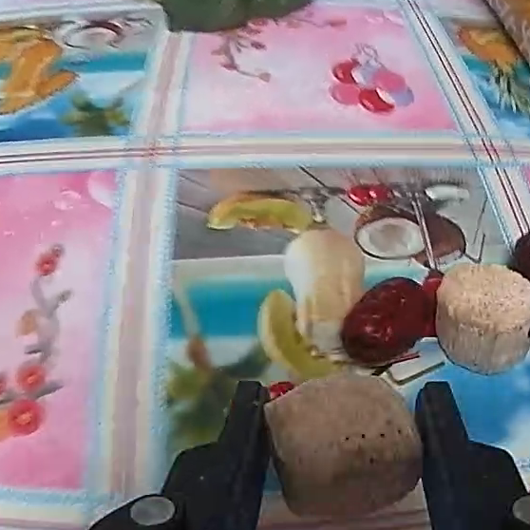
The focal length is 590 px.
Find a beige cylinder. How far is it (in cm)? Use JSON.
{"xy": [349, 448], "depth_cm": 9.9}
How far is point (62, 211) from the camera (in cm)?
20.1
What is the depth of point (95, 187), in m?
0.210
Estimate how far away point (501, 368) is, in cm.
17.7
